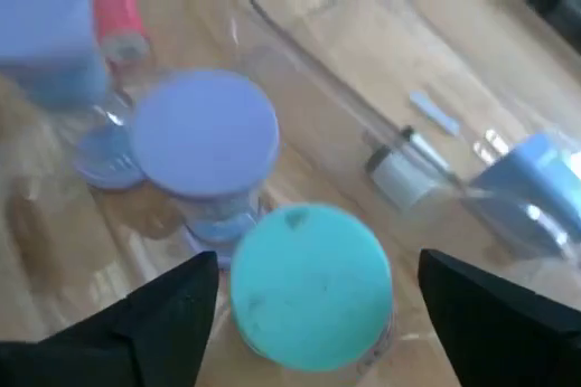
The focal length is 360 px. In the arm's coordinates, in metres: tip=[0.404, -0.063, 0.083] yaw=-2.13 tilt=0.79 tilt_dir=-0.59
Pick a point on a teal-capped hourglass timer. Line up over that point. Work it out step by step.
Teal-capped hourglass timer: at (309, 286)
Spot straight below the gripper: (326, 263)
Gap right in the picture ≈ -0.006 m
Gap up in the picture ≈ -0.010 m
Picture right, in the arm's axes = (cos(yaw), sin(yaw)) = (cos(-2.13), sin(-2.13)) = (-0.531, -0.848)
Picture up, in the arm's axes = (-sin(yaw), cos(yaw)) = (0.848, -0.531)
Move = gap right × picture right + gap up × picture up = -0.006 × (-0.531, -0.848) + (-0.010) × (0.848, -0.531) = (-0.005, 0.010) m
New position = tip + move = (0.404, -0.063) + (-0.005, 0.010) = (0.399, -0.053) m
Length of the move = √((-0.005)² + 0.010²) = 0.011 m
Lined up already (within 0.02 m)? 0.011 < 0.02, so yes
